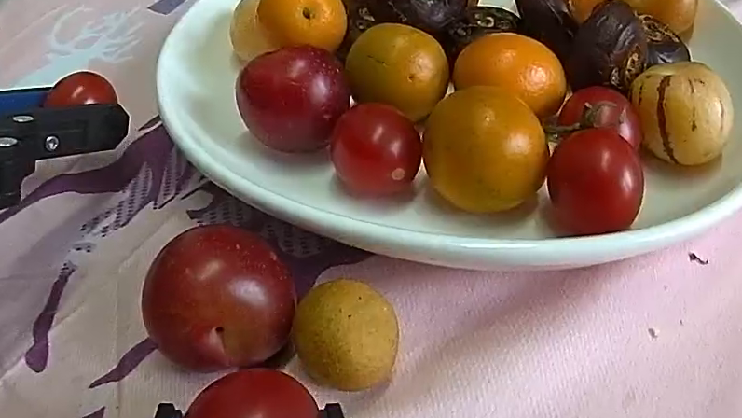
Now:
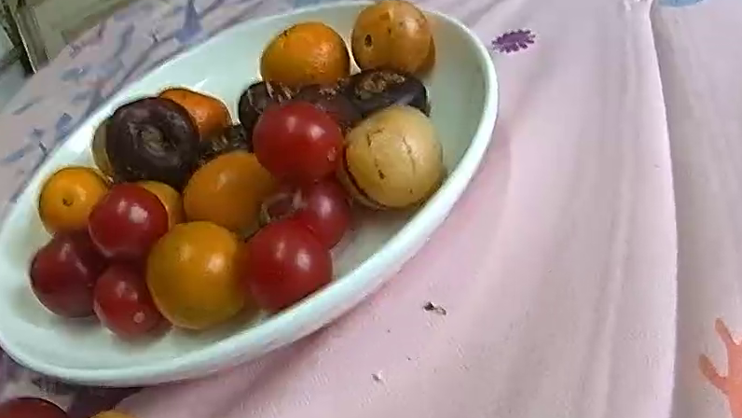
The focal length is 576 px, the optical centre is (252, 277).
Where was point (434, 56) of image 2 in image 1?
[693, 30]
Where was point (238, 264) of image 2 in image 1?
[542, 156]
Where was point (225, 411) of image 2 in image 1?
[482, 319]
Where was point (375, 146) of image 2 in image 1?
[697, 95]
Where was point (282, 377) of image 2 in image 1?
[553, 298]
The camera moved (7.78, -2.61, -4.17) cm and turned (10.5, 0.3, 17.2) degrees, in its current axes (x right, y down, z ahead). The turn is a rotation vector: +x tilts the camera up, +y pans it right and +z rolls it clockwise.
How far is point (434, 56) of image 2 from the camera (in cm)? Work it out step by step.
Same point in image 1: (693, 30)
Lens distortion: too large to triangulate
Estimated depth: about 25.1 cm
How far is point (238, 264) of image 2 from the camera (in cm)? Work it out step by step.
Same point in image 1: (542, 156)
Lens distortion: too large to triangulate
Estimated depth: about 19.4 cm
